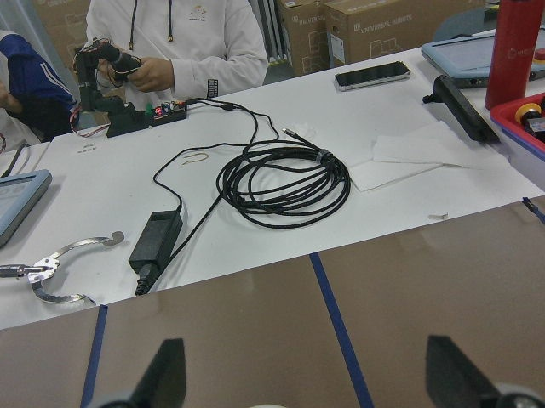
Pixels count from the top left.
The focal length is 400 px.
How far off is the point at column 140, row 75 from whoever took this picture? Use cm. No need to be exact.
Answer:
I'd estimate 106 centimetres.
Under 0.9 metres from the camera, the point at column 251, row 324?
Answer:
yes
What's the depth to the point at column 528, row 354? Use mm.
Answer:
Estimated at 314 millimetres.
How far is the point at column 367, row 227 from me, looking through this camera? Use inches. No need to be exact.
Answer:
22 inches.
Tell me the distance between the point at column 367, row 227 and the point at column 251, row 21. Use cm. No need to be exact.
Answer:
I'd say 93 centimetres.
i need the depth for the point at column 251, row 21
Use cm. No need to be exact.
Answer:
124 centimetres from the camera.
